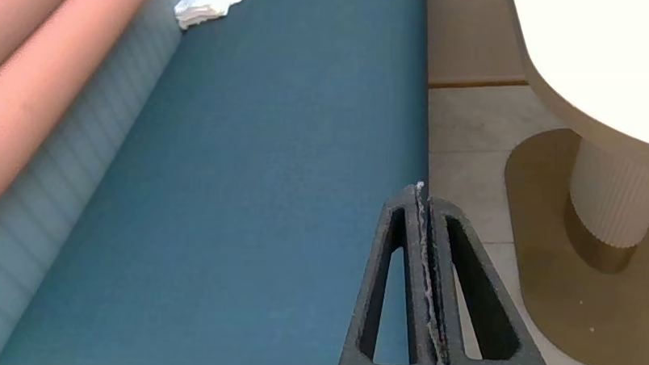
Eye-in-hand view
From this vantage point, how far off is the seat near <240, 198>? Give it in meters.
0.747 meters
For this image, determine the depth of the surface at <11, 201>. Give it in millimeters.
666 millimeters
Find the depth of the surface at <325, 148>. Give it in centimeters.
79.9 centimeters
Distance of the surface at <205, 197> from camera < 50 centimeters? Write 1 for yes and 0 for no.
0
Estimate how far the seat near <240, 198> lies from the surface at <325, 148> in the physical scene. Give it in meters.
0.147 meters
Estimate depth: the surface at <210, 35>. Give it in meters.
1.133 meters
